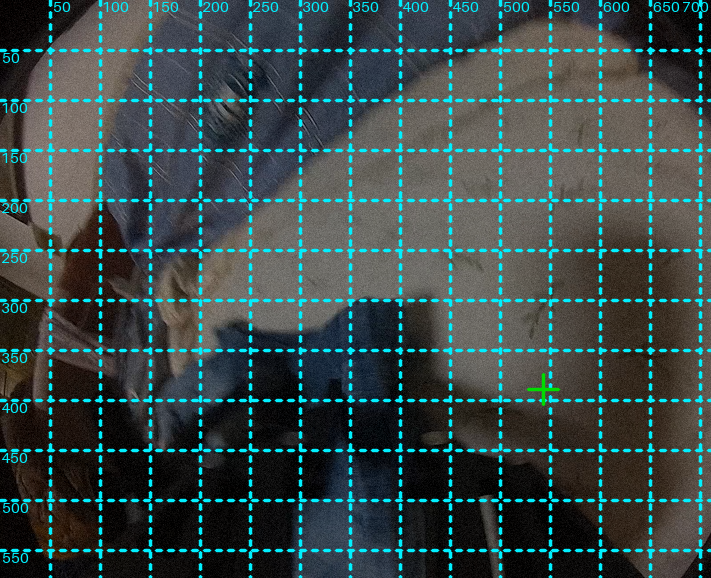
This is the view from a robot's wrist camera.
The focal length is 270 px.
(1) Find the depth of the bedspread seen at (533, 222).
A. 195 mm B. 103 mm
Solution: B. 103 mm
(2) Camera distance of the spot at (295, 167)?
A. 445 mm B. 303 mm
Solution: B. 303 mm
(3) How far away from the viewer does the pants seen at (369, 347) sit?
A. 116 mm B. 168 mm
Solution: A. 116 mm
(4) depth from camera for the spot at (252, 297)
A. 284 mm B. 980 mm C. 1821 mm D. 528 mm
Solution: A. 284 mm
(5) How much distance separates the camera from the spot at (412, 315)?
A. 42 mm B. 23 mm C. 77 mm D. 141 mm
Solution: D. 141 mm
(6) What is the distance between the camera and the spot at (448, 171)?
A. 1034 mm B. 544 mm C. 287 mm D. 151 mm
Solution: D. 151 mm
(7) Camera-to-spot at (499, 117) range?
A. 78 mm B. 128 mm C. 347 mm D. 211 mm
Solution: B. 128 mm
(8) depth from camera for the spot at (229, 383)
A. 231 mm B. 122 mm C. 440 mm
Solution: A. 231 mm
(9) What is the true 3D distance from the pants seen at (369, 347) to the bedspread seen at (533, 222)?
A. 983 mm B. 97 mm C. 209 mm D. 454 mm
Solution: B. 97 mm
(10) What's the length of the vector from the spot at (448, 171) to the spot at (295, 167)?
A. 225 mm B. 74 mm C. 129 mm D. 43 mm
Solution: A. 225 mm
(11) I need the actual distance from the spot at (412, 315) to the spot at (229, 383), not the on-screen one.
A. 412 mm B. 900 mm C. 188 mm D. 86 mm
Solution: C. 188 mm
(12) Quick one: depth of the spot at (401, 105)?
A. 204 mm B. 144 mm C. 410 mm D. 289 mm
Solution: A. 204 mm
